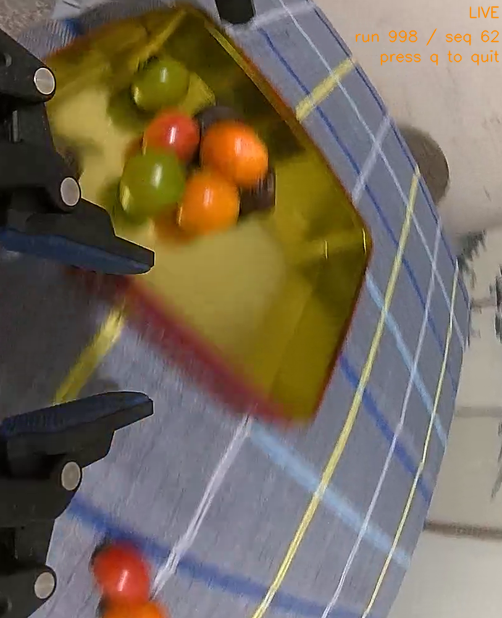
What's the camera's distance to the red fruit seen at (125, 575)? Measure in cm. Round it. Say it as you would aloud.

fourteen centimetres

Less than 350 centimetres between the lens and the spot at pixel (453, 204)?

yes

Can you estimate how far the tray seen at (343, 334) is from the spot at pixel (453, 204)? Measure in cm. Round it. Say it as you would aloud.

one hundred seventy-seven centimetres

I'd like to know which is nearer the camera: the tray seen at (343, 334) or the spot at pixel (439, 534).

the tray seen at (343, 334)

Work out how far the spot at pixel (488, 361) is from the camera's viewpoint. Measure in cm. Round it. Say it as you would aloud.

one hundred fourteen centimetres

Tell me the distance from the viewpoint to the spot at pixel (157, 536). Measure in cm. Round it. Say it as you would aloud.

eighteen centimetres

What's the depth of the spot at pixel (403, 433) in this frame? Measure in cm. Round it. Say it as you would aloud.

forty-two centimetres

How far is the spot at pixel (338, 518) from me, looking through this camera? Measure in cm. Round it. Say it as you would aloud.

thirty-one centimetres

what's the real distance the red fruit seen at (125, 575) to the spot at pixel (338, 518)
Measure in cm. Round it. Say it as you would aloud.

twenty-three centimetres

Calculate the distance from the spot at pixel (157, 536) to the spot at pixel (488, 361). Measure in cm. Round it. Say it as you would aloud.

one hundred thirty-one centimetres

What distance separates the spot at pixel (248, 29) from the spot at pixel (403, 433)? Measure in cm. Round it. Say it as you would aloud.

forty-eight centimetres

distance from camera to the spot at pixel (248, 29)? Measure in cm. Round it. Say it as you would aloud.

thirty-one centimetres

